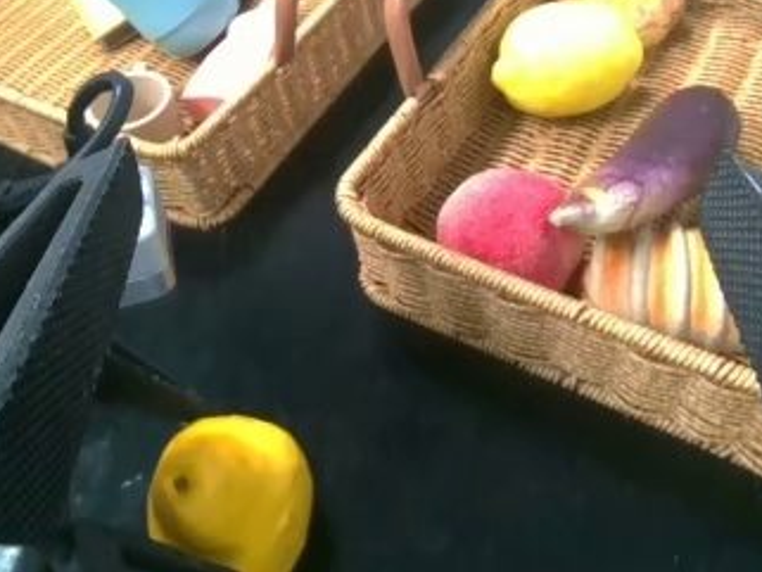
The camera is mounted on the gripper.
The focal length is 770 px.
How wide do my fingers need to spread to hold the fruit at 570,48? Reply in plain English.
Around 3.2 inches, I'd say.
